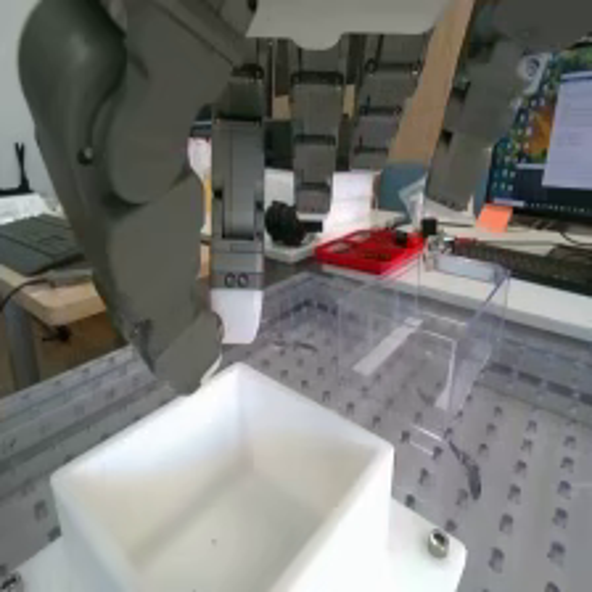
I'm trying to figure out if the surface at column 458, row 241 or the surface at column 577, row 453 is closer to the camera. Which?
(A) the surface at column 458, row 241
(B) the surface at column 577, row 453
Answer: (B)
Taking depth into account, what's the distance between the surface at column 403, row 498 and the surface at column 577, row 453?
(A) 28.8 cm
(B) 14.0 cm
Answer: (B)
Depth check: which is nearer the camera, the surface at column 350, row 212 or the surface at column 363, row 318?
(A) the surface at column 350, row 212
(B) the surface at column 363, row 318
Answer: (B)
